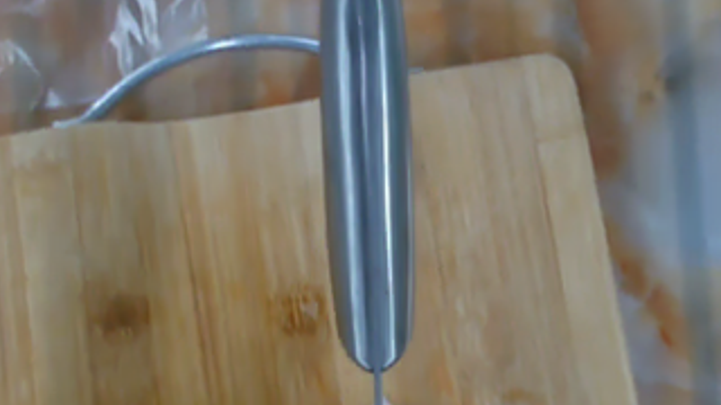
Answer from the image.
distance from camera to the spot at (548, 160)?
I'd say 0.35 metres.
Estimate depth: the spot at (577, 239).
Looks like 0.34 metres.
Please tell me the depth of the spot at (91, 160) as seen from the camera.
It's about 0.36 metres away.
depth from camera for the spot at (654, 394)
About 0.35 metres from the camera.
